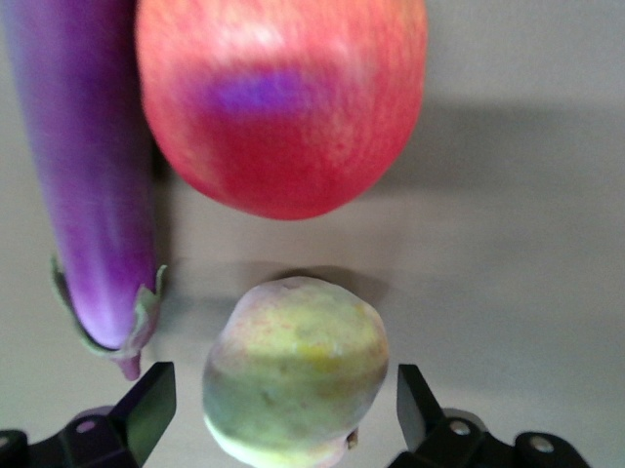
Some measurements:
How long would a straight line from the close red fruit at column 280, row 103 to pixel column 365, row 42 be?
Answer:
2.0 centimetres
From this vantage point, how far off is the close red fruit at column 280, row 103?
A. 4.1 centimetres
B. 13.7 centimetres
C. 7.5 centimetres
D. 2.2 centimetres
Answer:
C
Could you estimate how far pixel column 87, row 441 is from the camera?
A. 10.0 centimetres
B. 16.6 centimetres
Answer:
A
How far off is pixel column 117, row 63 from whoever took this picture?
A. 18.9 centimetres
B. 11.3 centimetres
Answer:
B
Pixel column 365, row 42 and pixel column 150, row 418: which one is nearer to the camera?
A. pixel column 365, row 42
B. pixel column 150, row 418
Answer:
A
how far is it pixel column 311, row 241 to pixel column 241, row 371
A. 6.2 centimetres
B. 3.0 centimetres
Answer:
A
